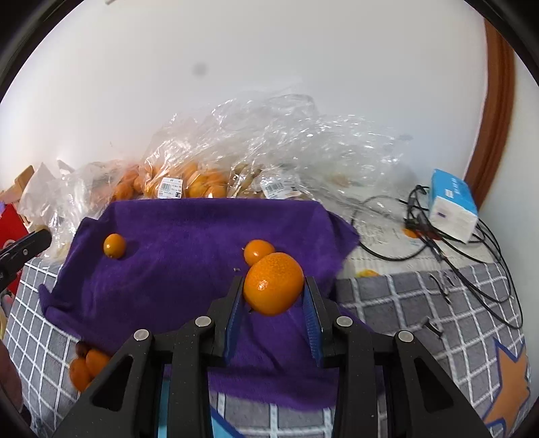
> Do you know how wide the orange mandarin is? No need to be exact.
3 cm
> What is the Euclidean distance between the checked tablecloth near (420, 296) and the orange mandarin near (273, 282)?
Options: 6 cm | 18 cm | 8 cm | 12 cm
18 cm
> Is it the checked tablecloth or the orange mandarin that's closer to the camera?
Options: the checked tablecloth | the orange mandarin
the orange mandarin
